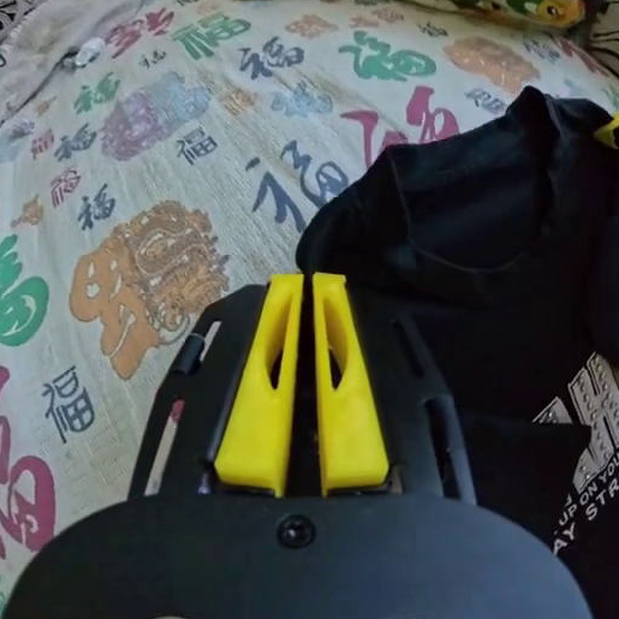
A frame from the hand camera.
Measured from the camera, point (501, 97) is 47.3 cm away.
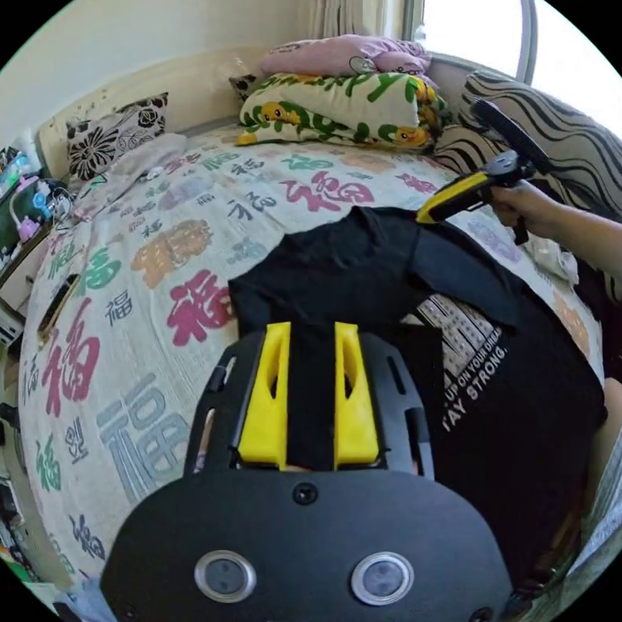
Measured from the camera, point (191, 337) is 32.5 cm away.
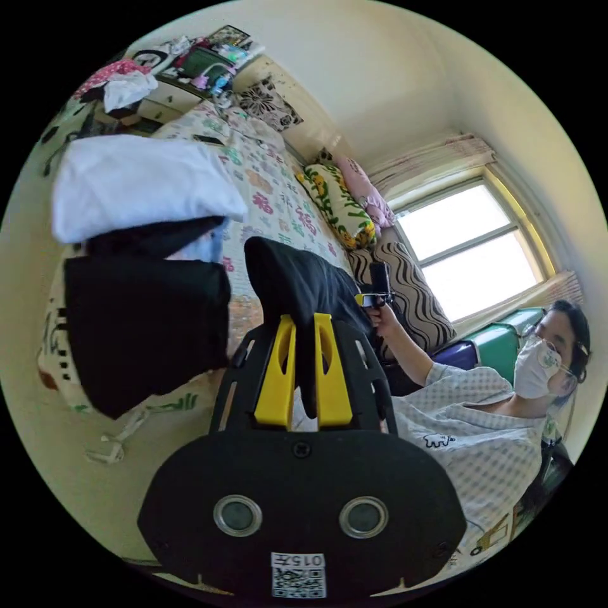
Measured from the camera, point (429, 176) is 156.2 cm away.
